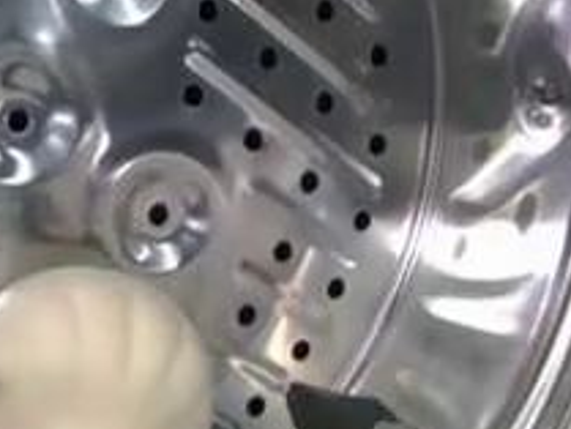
If I drew a straight line from the surface at 162,282 to the surface at 342,9, how long would it be? Use a full sentence. -> Between the surface at 162,282 and the surface at 342,9, the distance is 10.3 centimetres.
Could you check if the surface at 342,9 is closer to the camera than 40 centimetres? (Y/N) -> Y
How far away from the viewer does the surface at 236,274 sit? Use a full sentence. -> From the lens, the surface at 236,274 is about 28.5 centimetres away.
How far is the surface at 255,296 to the surface at 236,274? Use a full sentence. -> The vector from the surface at 255,296 to the surface at 236,274 has a length of 1.1 centimetres.
Depth-wise, which is further back, the surface at 348,422 or the surface at 162,282? Use a full sentence. -> Checking the surface at 348,422 against the surface at 162,282, the farther from the camera turns out to be the surface at 162,282.
How far from the camera would you say the surface at 304,250 is? Use a full sentence. -> The scene depth at the surface at 304,250 is 29.8 centimetres.
